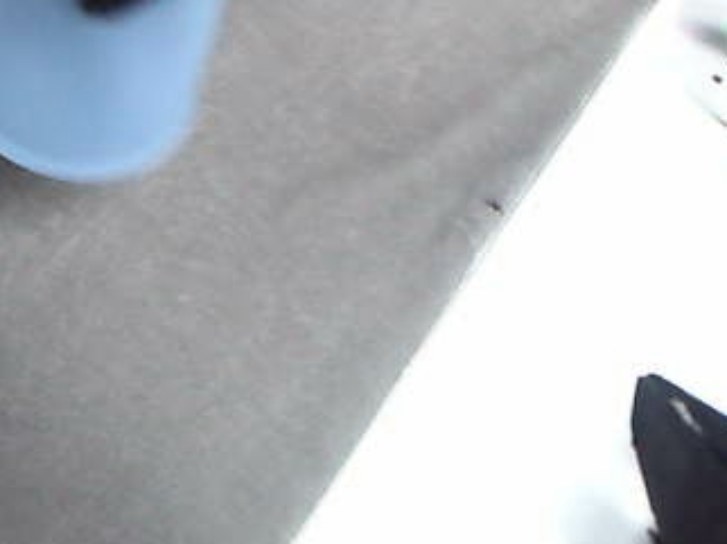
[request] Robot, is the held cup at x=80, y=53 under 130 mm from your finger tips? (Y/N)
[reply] N.
